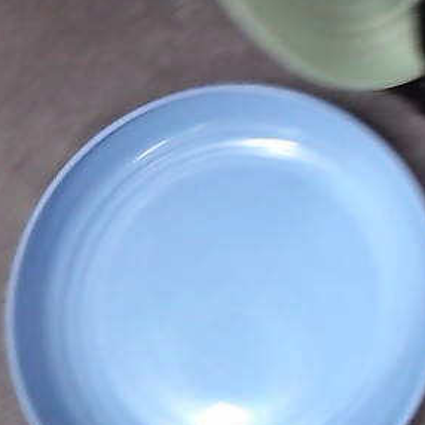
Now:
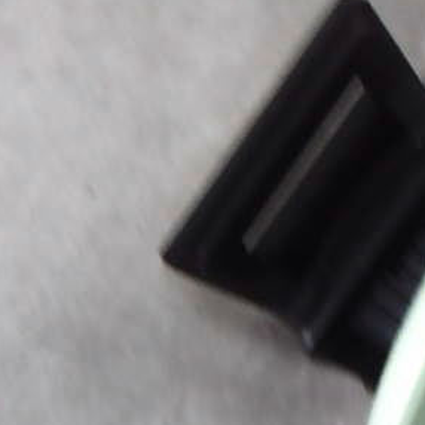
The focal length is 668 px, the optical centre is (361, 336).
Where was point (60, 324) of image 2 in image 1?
out of view
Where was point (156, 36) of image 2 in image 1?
out of view
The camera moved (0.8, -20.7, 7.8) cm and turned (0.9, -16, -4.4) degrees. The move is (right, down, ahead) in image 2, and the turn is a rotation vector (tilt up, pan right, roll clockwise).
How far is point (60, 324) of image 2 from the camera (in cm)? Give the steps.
Same point in image 1: out of view, so can't triangulate
Depth ≈ 35.9 cm
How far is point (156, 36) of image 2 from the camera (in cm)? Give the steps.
Same point in image 1: out of view, so can't triangulate
Depth ≈ 36.6 cm
